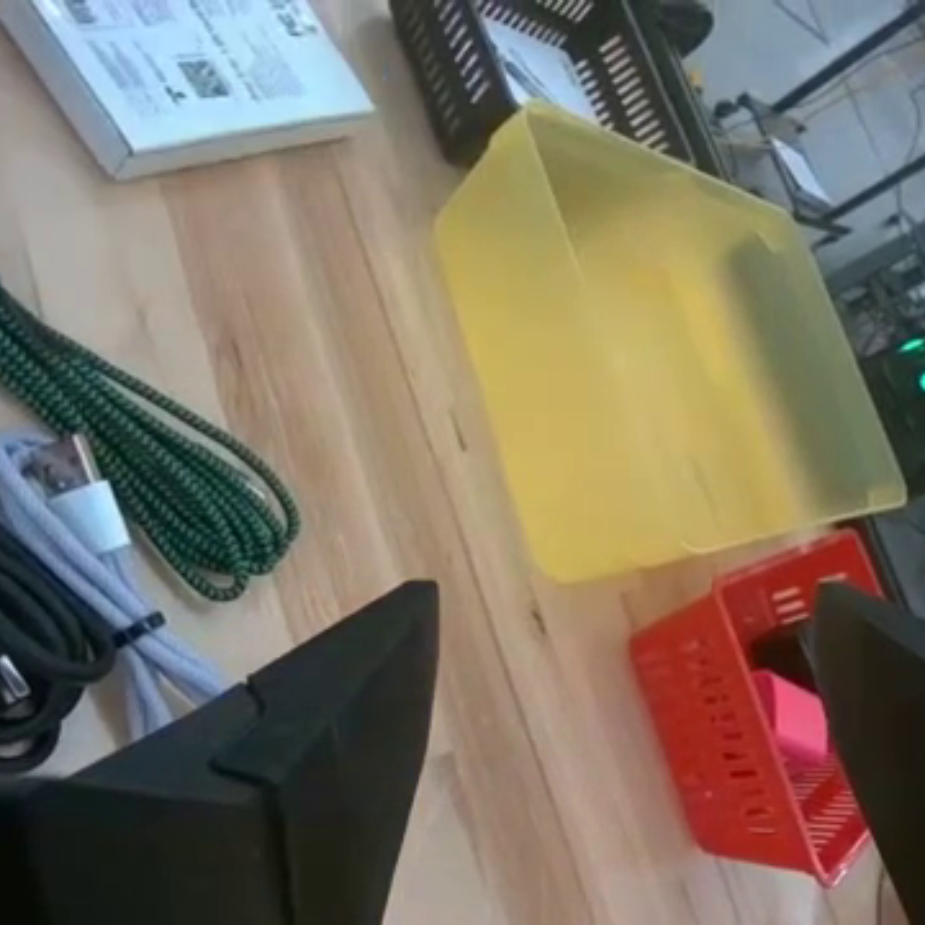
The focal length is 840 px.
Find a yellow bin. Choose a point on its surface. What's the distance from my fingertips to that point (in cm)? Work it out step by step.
Where the fingertips would meet: at (632, 608), depth ≈ 10.9 cm
Yellow bin: at (687, 427), depth ≈ 45.0 cm
Forward = object depth - fingertip depth = 45.0 - 10.9 = 34.1 cm
Right of the fingertips ≈ 6.2 cm
Down from the fingertips ≈ -3.9 cm
Distance = sqrt(forward^2 + right^2 + down^2) = sqrt(34.1^2 + 6.2^2 + (-3.9)^2) = 34.9 cm
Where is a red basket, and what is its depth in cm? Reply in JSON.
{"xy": [772, 810], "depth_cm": 29.8}
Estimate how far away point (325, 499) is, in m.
0.265
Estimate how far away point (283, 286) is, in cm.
28.4
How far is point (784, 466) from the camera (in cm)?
49.6
